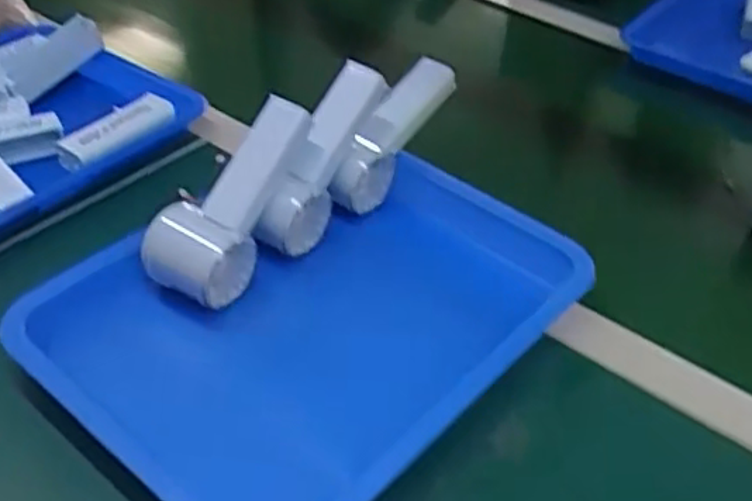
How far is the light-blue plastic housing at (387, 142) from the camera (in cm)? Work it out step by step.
Opposite edges: (437, 61), (342, 208)
Actual size ≈ 13.8 cm
Size in the image = √((437 − 342)² + (208 − 61)²) = 175 px
Focal length ≈ 830 px
Depth = focal length × actual size ÷ size in the image = 830 × 13.8 ÷ 175 = 65.5 cm
